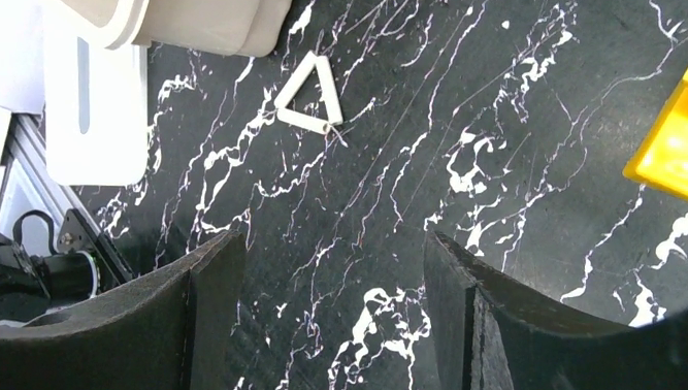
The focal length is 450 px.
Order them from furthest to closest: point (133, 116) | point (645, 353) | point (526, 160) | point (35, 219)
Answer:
point (35, 219) → point (133, 116) → point (526, 160) → point (645, 353)

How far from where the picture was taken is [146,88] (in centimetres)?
49.8

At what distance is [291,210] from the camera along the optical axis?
14.97 inches

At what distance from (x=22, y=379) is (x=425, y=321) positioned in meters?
0.285

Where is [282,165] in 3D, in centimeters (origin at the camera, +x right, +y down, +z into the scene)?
(-5.3, -2.5, 38.5)

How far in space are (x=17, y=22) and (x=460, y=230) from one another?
672 millimetres

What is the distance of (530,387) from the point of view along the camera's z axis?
2.40 inches

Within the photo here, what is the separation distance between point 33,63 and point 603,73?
747mm

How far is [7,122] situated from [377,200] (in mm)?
663

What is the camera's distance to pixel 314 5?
36.1 centimetres

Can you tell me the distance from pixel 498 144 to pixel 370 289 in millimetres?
141

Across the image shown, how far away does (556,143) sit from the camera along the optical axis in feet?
0.854

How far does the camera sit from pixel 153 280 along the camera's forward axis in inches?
3.93

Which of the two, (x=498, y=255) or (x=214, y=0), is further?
(x=214, y=0)

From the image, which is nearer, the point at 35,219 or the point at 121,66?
the point at 121,66

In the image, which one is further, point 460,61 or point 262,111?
point 262,111

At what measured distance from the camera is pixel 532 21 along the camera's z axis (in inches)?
10.46

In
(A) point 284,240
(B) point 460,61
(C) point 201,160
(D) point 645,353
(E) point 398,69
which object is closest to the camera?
(D) point 645,353

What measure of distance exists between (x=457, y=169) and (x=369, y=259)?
0.313ft

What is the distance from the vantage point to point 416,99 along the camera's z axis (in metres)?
0.312

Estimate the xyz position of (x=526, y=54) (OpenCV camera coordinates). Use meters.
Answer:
(0.112, -0.086, 0.268)

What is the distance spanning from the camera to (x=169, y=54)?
0.474 metres

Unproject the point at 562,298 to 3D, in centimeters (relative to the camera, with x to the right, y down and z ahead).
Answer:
(12.9, 6.1, 26.1)
